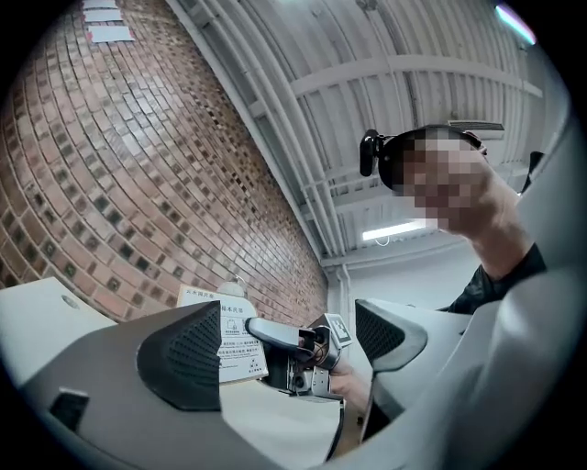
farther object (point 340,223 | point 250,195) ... point 340,223
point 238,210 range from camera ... 0.91 meters
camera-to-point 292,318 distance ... 1.31 meters
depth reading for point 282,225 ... 1.49 meters
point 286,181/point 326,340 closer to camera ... point 326,340
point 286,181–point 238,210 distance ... 1.42 meters
